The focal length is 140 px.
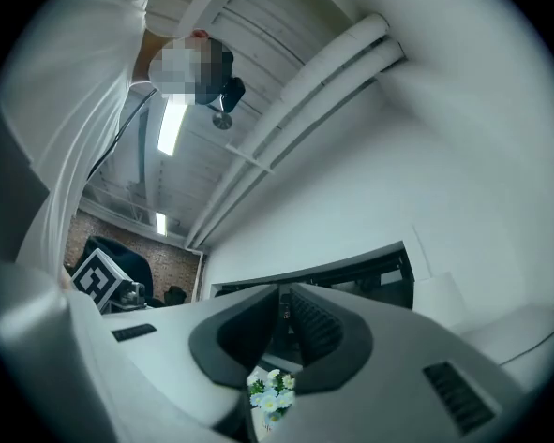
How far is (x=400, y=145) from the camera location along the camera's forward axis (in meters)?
0.740

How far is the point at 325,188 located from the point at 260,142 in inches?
29.21

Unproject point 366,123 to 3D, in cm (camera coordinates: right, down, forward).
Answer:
(85.8, -94.9, 103.9)

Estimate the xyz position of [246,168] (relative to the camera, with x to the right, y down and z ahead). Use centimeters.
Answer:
(-36.1, -61.7, 154.9)

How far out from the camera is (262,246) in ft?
5.857

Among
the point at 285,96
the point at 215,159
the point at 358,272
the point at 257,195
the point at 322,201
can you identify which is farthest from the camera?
the point at 257,195

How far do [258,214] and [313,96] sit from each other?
5.384ft

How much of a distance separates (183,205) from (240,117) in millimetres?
1934

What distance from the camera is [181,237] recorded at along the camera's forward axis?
3.429 meters

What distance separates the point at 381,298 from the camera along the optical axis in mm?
926

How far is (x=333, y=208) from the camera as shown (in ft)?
3.666

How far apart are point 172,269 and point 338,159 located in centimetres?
430.0

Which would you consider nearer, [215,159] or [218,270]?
[215,159]

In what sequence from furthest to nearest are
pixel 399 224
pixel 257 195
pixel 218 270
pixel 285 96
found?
pixel 218 270 → pixel 257 195 → pixel 285 96 → pixel 399 224

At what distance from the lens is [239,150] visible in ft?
3.963

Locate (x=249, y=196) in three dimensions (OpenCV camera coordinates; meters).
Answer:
(-0.426, -0.394, 2.158)

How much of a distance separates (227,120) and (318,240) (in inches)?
51.60

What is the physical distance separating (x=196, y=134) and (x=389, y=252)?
2168 mm

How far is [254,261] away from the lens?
181.9 centimetres

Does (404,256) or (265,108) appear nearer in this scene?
(404,256)

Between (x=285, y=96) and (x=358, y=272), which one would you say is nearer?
(x=285, y=96)

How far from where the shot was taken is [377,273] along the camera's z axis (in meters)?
0.922

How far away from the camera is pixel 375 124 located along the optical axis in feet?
3.118
